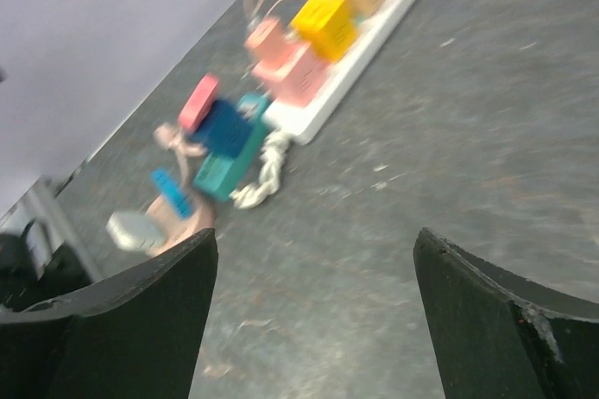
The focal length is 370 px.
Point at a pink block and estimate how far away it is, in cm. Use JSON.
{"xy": [195, 110], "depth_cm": 42.3}
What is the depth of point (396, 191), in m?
0.429
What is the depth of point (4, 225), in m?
0.700
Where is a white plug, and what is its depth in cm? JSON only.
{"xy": [134, 230], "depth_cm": 45.8}
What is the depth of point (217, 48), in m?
0.696
